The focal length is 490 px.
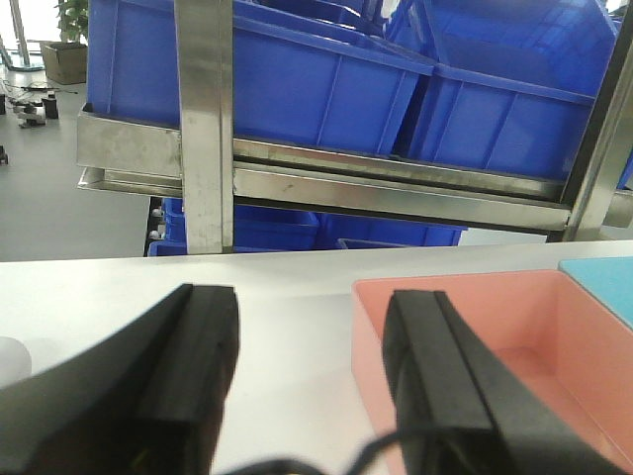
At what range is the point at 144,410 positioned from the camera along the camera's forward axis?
75 millimetres

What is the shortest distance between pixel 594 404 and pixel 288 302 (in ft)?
1.078

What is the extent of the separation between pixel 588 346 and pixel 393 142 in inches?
15.54

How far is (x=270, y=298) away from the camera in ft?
1.940

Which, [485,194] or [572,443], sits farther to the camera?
[485,194]

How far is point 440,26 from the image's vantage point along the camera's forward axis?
1000 millimetres

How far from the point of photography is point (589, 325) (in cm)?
47.7

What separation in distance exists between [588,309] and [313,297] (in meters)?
0.294

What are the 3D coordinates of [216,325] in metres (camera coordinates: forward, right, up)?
(0.099, -0.018, -0.022)

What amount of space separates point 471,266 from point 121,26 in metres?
0.563

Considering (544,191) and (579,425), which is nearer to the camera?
(579,425)

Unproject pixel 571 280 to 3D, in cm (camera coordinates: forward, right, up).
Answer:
(50.2, 27.2, -6.6)

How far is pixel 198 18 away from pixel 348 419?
0.440 meters

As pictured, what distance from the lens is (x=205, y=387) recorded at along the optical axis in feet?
0.268

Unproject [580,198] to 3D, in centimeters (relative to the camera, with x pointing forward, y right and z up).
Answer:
(79.6, 44.5, 2.8)

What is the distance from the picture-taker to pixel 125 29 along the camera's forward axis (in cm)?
59.2

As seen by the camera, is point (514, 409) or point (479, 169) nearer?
point (514, 409)

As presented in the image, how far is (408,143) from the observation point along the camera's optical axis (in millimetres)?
796

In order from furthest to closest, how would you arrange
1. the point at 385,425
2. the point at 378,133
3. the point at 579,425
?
the point at 378,133 > the point at 579,425 > the point at 385,425

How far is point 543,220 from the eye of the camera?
2.665 ft

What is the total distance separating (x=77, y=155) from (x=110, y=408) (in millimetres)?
618

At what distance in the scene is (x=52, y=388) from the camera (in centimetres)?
7.0

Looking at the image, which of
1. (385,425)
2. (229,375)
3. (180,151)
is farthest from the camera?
(180,151)
